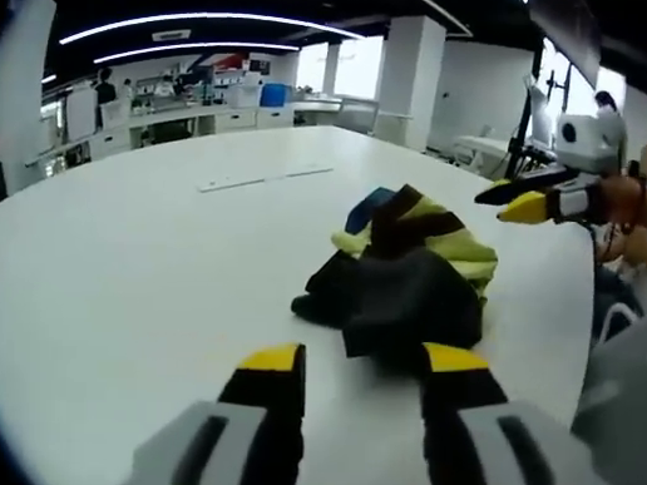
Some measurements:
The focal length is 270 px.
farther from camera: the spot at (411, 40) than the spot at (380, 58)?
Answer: no
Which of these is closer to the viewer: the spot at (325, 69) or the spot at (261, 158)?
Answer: the spot at (261, 158)
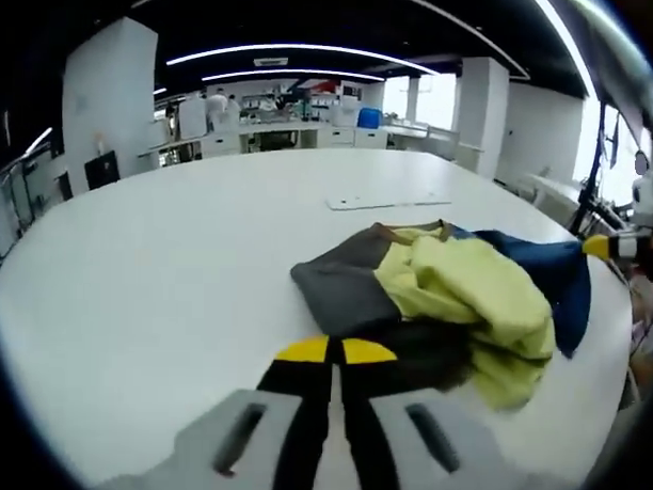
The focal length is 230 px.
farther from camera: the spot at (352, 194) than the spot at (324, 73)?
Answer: no
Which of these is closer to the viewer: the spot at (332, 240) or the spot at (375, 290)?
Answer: the spot at (375, 290)
